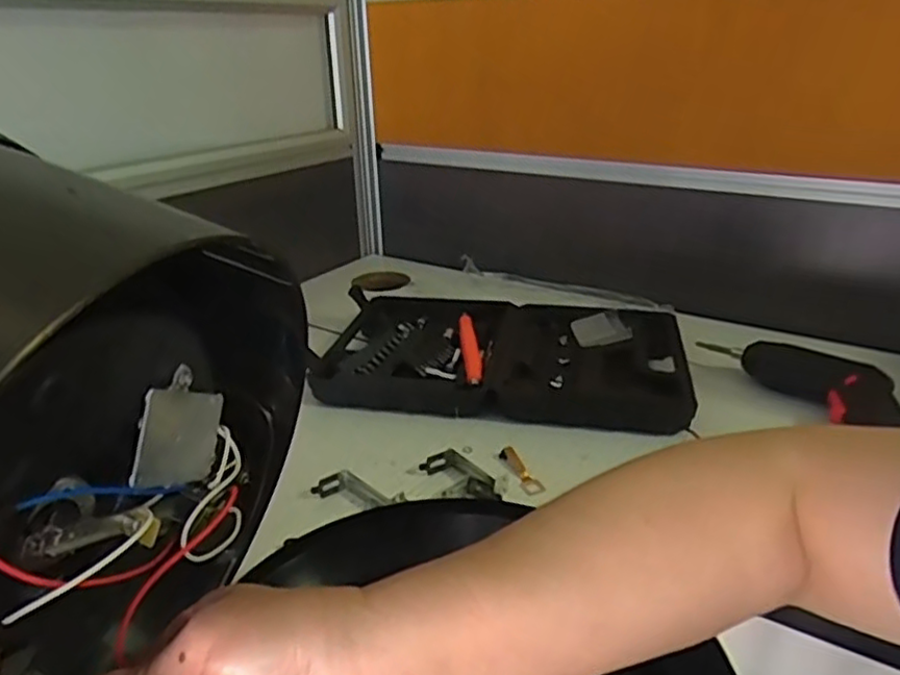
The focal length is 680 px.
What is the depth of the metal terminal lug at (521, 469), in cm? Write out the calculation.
Edge pixels: (501, 449), (538, 494)
Real size ≈ 4.4 cm
Apparent size = √((538 − 501)² + (494 − 449)²) = 58 px
Distance from the camera = focal length × real size ÷ apparent size = 680 × 4.4 ÷ 58 = 51.6 cm
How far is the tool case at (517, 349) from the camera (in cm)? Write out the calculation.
Edge pixels: (311, 366), (696, 398)
Real size ≈ 38.2 cm
Apparent size = √((696 − 311)² + (398 − 366)²) = 386 px
Distance from the camera = focal length × real size ÷ apparent size = 680 × 38.2 ÷ 386 = 67.3 cm
